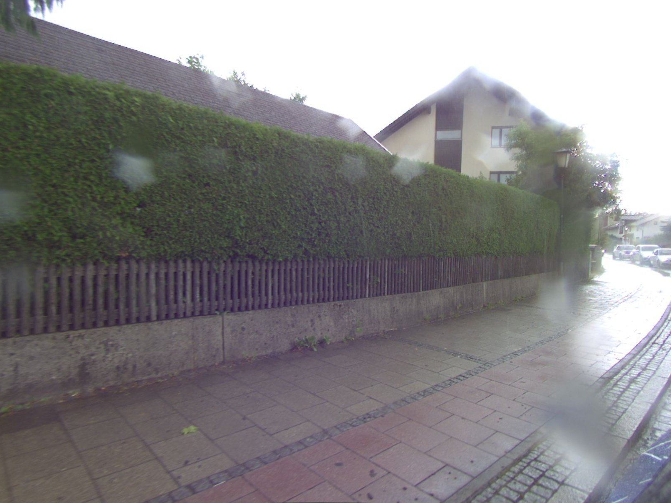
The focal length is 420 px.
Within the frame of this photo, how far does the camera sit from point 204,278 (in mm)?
4272

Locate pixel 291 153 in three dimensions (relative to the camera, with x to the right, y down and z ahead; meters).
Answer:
(-0.52, -1.13, 4.95)

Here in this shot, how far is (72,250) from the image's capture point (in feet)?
11.2

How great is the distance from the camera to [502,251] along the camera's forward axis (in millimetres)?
9579

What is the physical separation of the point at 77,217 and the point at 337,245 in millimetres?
3026

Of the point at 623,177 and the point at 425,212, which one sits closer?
the point at 425,212

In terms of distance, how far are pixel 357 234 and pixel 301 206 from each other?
41.0 inches

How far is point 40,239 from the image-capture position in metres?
3.23

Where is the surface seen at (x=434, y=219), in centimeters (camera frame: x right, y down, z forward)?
(167, -53, 713)

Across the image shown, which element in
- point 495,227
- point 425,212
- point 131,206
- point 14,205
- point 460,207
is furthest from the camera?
point 495,227

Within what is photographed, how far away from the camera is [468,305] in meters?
8.22

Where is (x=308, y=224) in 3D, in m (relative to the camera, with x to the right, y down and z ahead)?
(-0.34, -0.32, 5.13)

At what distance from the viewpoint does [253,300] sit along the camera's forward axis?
470 cm

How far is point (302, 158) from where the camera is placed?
507 centimetres

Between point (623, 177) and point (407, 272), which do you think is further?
point (623, 177)

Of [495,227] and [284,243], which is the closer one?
[284,243]

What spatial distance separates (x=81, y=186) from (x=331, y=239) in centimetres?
291

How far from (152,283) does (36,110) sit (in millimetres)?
1658

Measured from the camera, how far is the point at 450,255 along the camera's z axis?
25.5ft

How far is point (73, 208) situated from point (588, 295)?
11.9 metres

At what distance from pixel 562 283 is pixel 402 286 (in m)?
8.51

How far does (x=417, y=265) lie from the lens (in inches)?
275

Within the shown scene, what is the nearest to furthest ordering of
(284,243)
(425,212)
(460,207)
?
(284,243)
(425,212)
(460,207)
